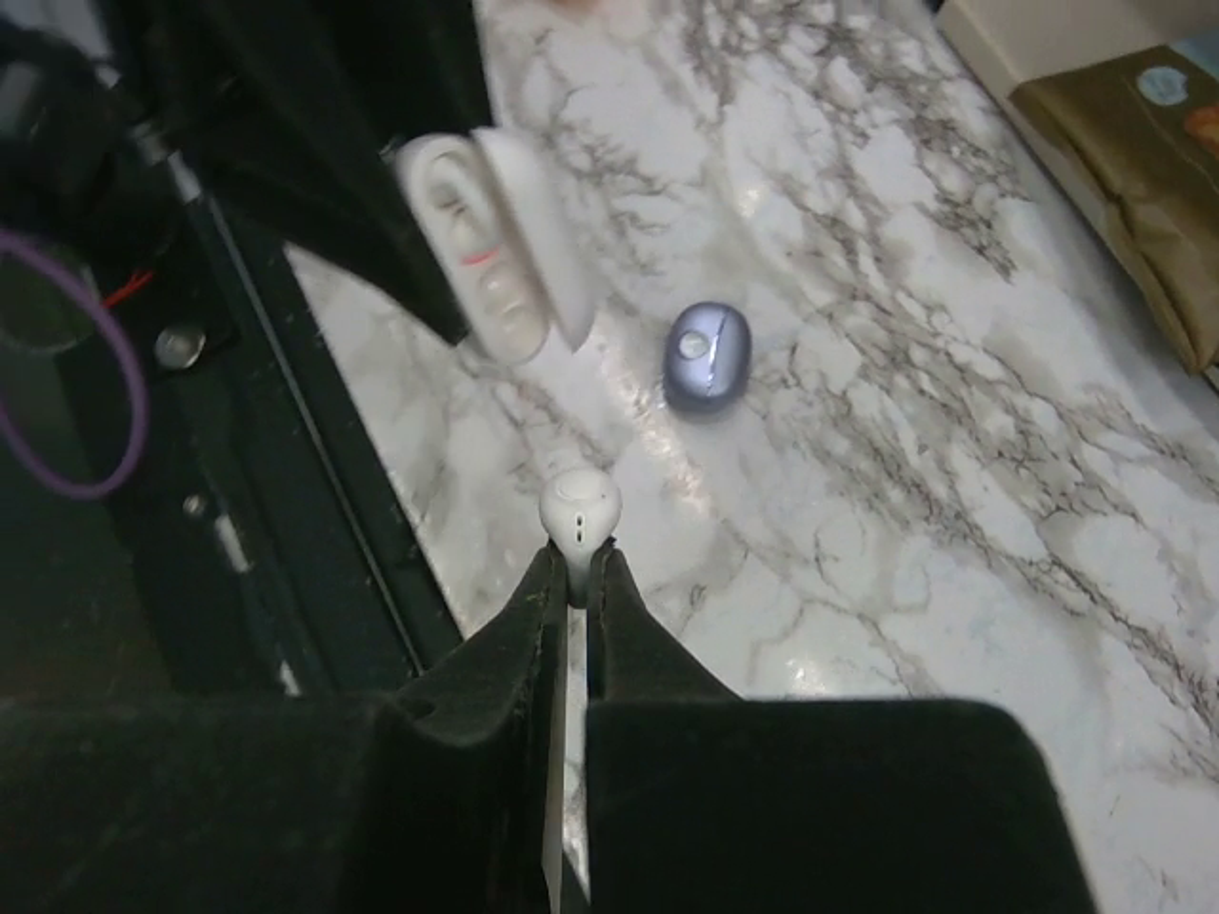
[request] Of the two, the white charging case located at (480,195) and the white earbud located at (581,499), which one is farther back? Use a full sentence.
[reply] Between the white charging case located at (480,195) and the white earbud located at (581,499), the one lying at greater depth is the white charging case.
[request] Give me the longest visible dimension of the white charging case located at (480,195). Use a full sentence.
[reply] The maximum extent of the white charging case located at (480,195) is roughly 5.7 centimeters.
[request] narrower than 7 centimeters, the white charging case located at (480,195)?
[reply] yes
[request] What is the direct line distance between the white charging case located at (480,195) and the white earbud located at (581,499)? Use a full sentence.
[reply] The white earbud located at (581,499) lies at a distance from the white charging case located at (480,195) of about 9.2 centimeters.
